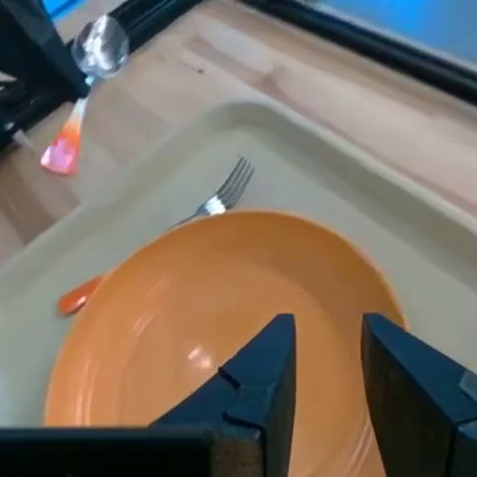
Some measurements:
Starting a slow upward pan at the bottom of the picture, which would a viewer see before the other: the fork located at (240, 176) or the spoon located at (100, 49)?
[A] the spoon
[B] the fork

B

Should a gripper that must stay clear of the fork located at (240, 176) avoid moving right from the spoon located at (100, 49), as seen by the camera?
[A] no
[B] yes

B

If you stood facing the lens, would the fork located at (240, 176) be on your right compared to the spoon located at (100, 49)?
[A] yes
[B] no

B

